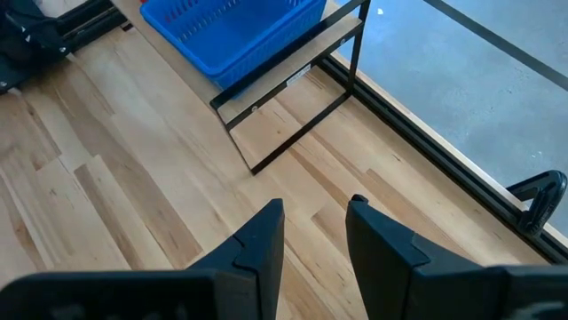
to point at the blue basket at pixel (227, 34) how must the gripper move in left right and up down
Reply in plain English. -> For the TCP to aim directly at the blue basket, the required in-plane correction is 82 mm left and 75 mm up.
How far forward, along the gripper's axis, is the blue basket from the tips of the jaws? Reply in plain English. -> The approach-axis offset between the TCP and the blue basket is 252 mm.
